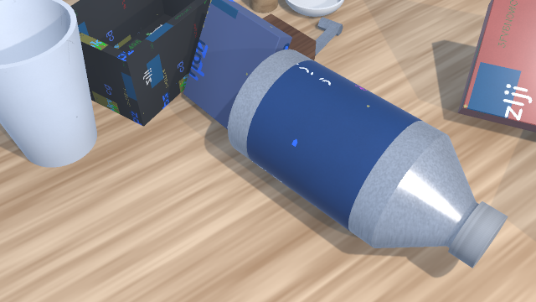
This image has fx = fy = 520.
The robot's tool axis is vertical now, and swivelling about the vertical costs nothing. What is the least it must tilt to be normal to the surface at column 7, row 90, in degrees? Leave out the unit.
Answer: 83
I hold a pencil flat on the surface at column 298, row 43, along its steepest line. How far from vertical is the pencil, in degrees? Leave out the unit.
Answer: 90
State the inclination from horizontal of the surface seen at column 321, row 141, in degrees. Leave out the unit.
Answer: 43
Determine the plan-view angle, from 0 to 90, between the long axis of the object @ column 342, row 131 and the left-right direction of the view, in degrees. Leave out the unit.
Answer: 43
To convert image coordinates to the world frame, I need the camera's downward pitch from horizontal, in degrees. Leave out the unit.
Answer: 49
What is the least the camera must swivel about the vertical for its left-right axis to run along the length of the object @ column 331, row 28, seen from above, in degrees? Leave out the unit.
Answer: 56
